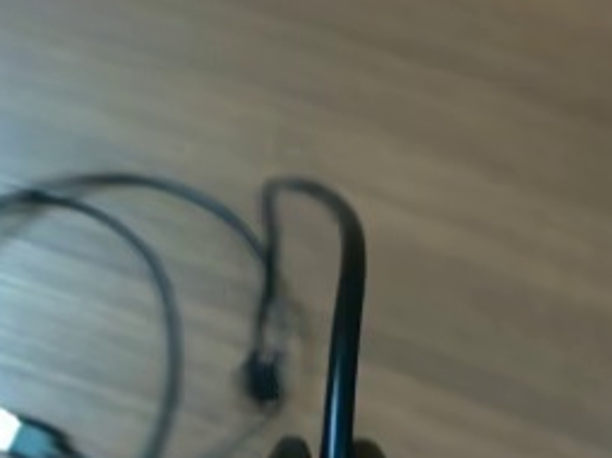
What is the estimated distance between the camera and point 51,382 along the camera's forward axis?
300 mm

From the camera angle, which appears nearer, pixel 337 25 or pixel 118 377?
pixel 118 377

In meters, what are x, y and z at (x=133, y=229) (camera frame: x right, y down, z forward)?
(-0.070, 0.000, 0.320)

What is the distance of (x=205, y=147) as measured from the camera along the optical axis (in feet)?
1.093

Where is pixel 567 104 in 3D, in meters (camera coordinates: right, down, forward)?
(0.117, -0.056, 0.342)

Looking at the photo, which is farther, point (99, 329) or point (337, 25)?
point (337, 25)

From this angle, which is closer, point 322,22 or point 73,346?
point 73,346

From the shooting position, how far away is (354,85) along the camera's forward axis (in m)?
0.344

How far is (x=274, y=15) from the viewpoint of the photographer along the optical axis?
0.355m

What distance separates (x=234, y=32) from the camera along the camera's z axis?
0.352 metres

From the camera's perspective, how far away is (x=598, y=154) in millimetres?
334

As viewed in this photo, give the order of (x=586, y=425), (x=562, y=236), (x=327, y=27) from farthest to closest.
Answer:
1. (x=327, y=27)
2. (x=562, y=236)
3. (x=586, y=425)

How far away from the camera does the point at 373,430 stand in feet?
0.966

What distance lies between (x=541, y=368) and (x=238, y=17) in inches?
7.92

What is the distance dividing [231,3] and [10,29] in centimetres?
10.0

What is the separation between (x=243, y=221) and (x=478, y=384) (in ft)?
0.372

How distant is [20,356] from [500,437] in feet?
0.607

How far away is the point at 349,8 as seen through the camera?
0.357 metres

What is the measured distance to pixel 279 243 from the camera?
0.319 metres

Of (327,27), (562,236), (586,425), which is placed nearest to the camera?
(586,425)

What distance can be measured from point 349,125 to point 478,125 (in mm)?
57

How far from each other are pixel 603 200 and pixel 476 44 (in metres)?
0.091

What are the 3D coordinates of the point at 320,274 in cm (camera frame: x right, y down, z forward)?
(0.6, 1.8, 31.5)
